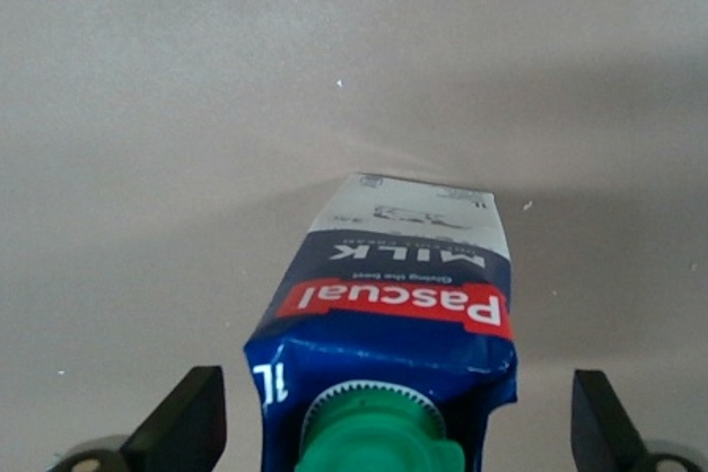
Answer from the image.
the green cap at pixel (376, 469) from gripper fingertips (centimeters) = 4
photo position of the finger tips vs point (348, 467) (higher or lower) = higher
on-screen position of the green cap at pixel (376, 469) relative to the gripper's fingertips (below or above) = below
